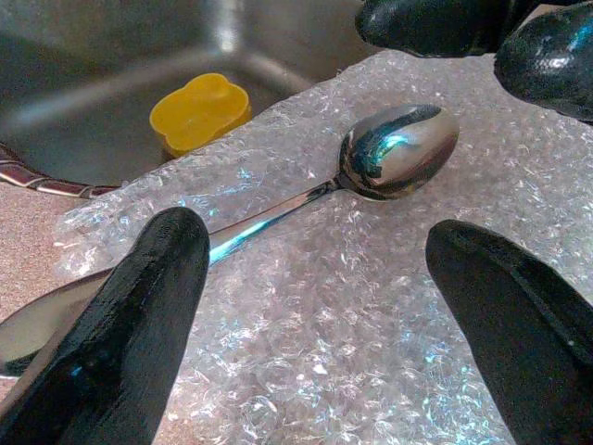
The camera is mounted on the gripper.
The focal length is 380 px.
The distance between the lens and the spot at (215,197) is 14.1 cm.
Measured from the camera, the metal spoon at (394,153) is 16.1 cm away.
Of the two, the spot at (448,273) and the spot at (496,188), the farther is the spot at (496,188).
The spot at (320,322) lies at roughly 12.4 cm from the camera.
